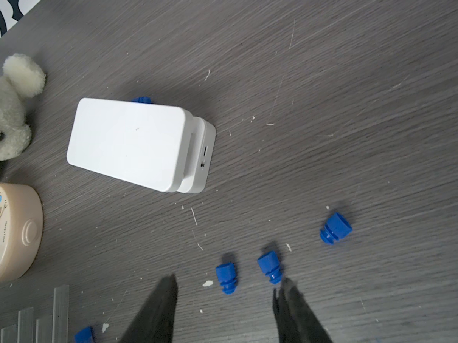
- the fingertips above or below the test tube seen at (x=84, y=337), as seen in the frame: above
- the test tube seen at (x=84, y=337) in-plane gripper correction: left by 163 millimeters, down by 209 millimeters
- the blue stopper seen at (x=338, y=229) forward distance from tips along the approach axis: 77 millimeters
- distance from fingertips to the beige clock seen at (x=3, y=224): 387 millimeters
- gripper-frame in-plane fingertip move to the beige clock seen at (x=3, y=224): left by 304 millimeters, down by 148 millimeters
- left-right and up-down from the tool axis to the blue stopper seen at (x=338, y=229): right by 75 millimeters, down by 46 millimeters
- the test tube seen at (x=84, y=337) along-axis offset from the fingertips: 94 millimeters
